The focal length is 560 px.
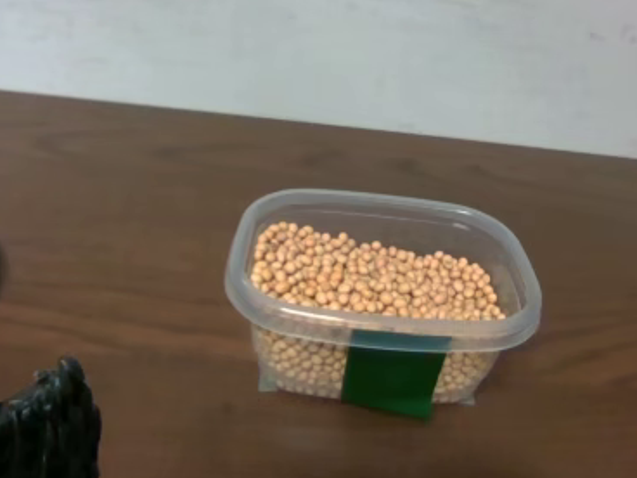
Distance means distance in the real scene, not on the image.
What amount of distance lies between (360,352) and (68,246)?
9.31 inches

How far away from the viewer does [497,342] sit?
9.84 inches

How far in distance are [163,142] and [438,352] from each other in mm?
374

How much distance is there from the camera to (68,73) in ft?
1.943

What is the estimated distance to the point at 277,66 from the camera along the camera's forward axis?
57.7 cm

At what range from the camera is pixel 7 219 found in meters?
0.416

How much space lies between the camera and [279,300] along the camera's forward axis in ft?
0.845

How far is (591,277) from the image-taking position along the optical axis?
0.413 m

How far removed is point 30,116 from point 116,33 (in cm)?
11.6

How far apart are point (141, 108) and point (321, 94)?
0.621ft

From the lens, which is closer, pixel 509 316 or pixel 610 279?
pixel 509 316

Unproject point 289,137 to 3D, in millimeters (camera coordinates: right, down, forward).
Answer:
(-27, -103, 571)

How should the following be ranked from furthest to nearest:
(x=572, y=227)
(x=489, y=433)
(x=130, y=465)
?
(x=572, y=227), (x=489, y=433), (x=130, y=465)

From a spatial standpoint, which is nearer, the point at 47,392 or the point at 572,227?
the point at 47,392

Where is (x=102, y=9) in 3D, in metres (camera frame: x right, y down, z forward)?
(-0.209, -0.224, 0.555)

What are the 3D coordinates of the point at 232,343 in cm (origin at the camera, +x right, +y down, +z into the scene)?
(-4.8, 6.0, 33.1)

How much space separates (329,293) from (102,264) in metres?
0.176

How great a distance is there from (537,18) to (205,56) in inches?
13.28

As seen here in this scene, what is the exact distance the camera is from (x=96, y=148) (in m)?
0.518

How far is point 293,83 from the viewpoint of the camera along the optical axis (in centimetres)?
58.6

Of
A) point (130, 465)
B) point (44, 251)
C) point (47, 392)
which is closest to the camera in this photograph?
point (47, 392)

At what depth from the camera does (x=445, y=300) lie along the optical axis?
295 millimetres

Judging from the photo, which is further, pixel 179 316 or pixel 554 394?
pixel 179 316
